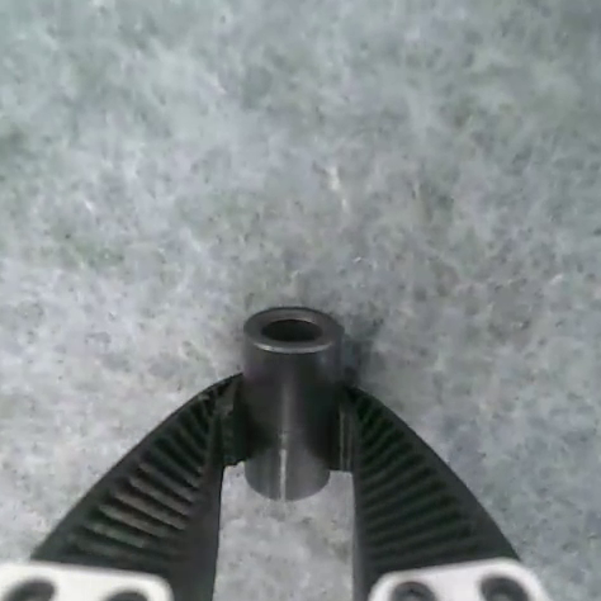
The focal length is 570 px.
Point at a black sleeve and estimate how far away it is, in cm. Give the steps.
Pixel: (292, 368)
Edge pixels: (293, 307), (293, 500)
Size in pixels = 500 - 307 = 193 px
Real size ≈ 3.9 cm
Distance from the camera = focal length · real size / size in pixels = 570 · 3.9 / 193 = 11.5 cm
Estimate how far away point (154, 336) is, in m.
0.124
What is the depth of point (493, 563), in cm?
7.8
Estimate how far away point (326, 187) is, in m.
0.114
